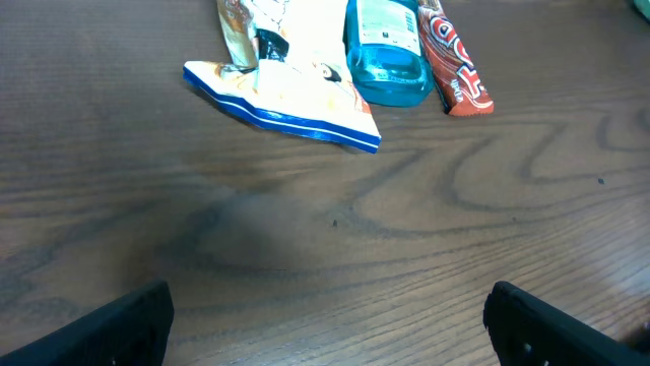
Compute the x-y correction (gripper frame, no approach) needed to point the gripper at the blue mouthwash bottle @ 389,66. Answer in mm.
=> Shift 51 mm to the right and 40 mm up.
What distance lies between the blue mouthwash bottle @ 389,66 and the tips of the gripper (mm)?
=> 224 mm, roughly.
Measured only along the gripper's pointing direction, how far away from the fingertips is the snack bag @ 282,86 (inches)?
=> Approximately 6.1 in.
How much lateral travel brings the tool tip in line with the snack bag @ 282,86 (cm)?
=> About 3.0 cm to the left.
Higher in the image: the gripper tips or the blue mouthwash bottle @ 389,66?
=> In the image, the blue mouthwash bottle @ 389,66 appears higher than the gripper tips.
